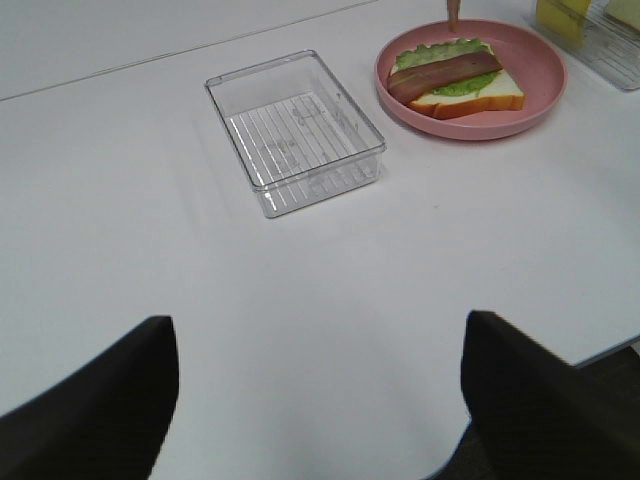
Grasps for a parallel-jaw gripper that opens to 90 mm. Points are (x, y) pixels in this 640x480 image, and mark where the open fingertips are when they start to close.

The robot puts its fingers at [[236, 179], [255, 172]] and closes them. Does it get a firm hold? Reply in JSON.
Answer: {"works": true}

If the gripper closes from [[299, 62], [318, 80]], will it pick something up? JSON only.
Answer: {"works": false, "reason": "finger_hits_object"}

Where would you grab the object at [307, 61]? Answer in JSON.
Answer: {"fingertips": [[227, 187], [263, 164]]}

